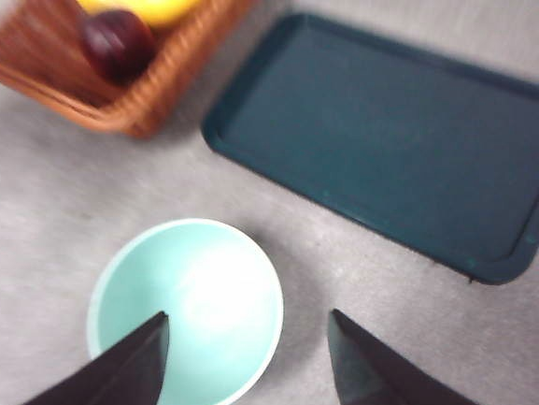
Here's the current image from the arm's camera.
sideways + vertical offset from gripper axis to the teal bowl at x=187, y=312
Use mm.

45 millimeters left, 101 millimeters down

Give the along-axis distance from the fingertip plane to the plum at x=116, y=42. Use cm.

28.1 centimeters

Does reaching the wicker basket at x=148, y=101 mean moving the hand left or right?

Left

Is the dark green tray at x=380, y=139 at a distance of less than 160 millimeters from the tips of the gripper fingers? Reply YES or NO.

NO

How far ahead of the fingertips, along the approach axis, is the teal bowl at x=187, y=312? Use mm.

160 millimeters

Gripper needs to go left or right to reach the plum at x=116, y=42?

Left

